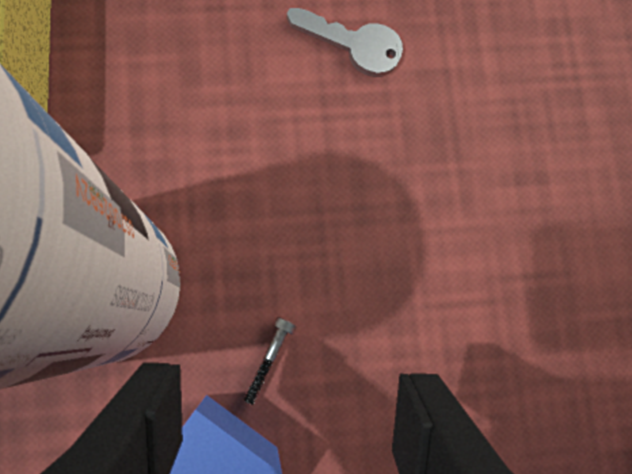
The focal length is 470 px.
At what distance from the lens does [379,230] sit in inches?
6.71

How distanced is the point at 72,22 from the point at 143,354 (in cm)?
12.4

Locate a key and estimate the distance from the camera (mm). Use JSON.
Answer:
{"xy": [357, 42], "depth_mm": 180}

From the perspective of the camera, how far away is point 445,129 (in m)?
0.181

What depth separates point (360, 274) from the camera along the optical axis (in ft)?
0.546

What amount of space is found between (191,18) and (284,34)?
3.5 cm

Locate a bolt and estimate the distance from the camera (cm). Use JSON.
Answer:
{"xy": [269, 356], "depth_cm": 15.1}

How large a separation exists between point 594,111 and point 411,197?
8.0 cm

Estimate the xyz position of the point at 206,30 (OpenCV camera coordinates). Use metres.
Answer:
(-0.041, -0.077, 0.177)

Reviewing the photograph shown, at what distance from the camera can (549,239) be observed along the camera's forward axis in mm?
178

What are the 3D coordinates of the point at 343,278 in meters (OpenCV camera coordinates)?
(0.010, 0.015, 0.165)

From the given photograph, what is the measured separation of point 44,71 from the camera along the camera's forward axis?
160 mm

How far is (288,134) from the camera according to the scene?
0.568ft

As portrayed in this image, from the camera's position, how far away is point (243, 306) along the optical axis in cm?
15.9

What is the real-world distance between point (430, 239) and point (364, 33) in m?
0.080

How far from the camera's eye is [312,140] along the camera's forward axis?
0.174 m
